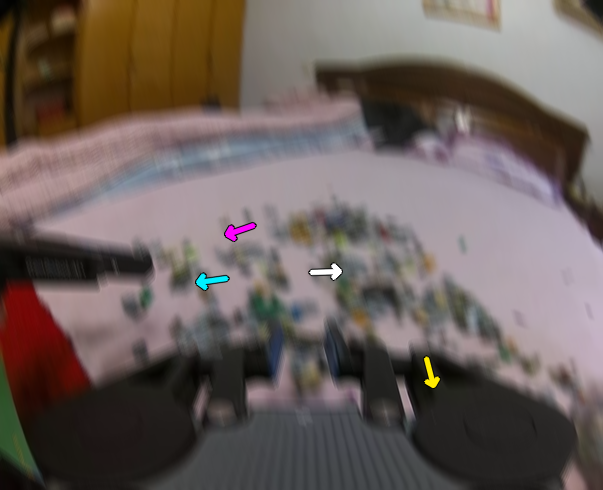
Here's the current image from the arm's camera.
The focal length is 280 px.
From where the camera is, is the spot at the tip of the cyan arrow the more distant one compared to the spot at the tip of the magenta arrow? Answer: No
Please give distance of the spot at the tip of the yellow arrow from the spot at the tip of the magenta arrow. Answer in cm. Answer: 36.3 centimeters
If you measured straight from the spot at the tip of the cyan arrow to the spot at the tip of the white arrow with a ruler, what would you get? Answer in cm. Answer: 16.0 centimeters
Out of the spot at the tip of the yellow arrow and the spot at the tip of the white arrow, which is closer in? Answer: The spot at the tip of the yellow arrow
